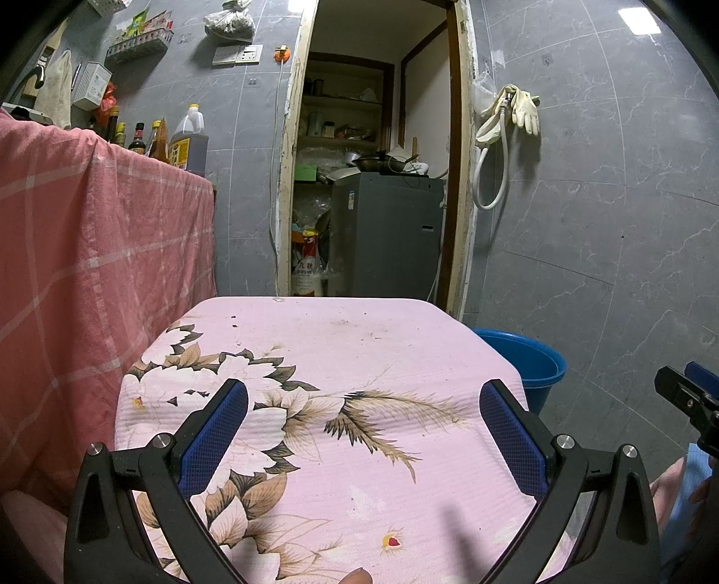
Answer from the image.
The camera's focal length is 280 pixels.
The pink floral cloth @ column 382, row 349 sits 0.331 m from the camera.
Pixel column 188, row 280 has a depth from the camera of 0.488 m.
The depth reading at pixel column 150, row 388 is 0.194 m.
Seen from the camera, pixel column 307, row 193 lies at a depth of 1.928 m.
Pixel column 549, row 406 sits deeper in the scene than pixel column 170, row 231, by 0.360 m.
